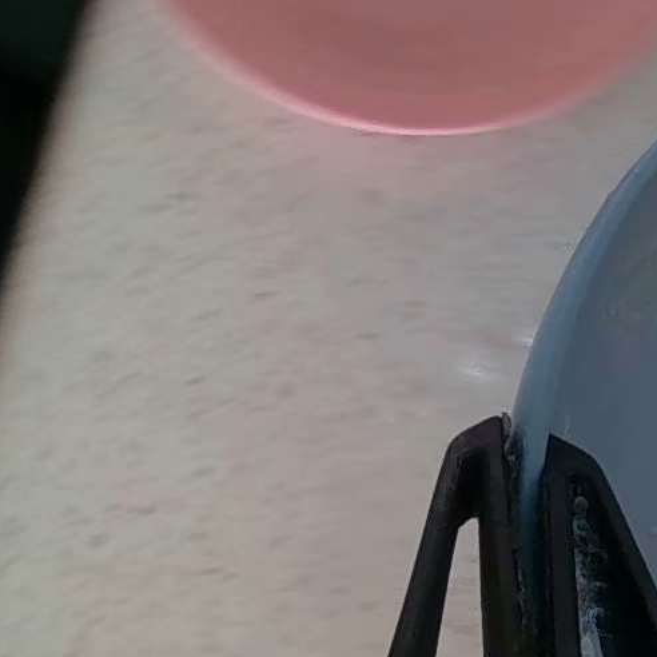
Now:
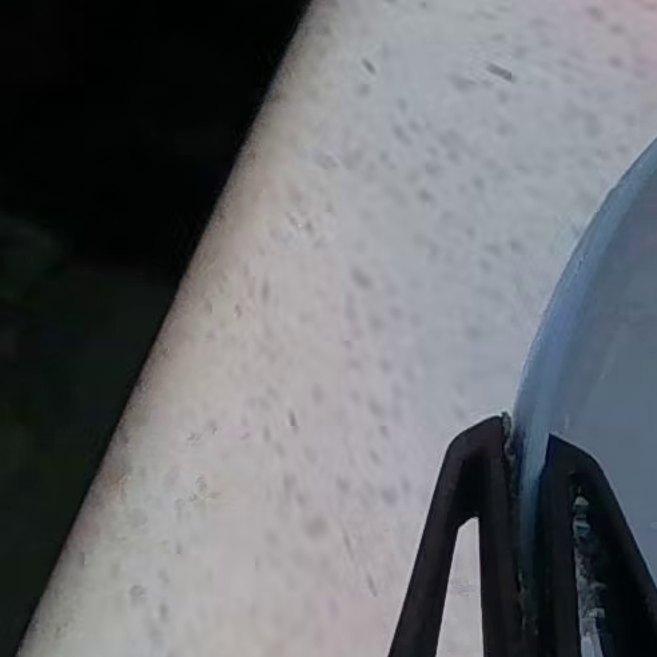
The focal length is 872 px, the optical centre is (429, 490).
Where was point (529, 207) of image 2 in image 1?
[222, 275]
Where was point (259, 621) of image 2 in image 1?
[63, 615]
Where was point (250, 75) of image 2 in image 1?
[3, 220]
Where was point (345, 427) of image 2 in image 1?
[107, 459]
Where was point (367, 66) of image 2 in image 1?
[85, 198]
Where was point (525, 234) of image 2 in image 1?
[222, 295]
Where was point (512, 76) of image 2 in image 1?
[194, 184]
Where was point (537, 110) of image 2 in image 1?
[217, 204]
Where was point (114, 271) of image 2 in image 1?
out of view
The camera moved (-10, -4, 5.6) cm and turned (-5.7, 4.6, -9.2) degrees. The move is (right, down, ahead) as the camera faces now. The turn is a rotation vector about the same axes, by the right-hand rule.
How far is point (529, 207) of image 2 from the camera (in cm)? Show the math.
In image 1: (222, 275)
Lens distortion: small
Corrected for the turn = (222, 275) rotated by (5.7, -4.6, 9.2) degrees = (185, 137)
Parallax in x = 185 − 529 = -344 px
Pixels from centre = 185 − 429 = -244 px
Depth = (focal length × move right − pixels from centre × move ahead) ÷ parallax = (872 × (-10) − (-244) × 5.6) ÷ (-344) = (-8720 − (-1366.4)) ÷ (-344) = -7353.6 ÷ (-344) = 21.4 cm
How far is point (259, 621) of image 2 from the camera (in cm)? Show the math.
In image 1: (63, 615)
Lens distortion: small
Corrected for the turn = (63, 615) rotated by (5.7, -4.6, 9.2) degrees = (-29, 463)
Parallax in x = -29 − 259 = -288 px
Pixels from centre = -29 − 429 = -458 px
Depth = (focal length × move right − pixels from centre × move ahead) ÷ parallax = (872 × (-10) − (-458) × 5.6) ÷ (-288) = (-8720 − (-2564.8)) ÷ (-288) = -6155.2 ÷ (-288) = 21.4 cm
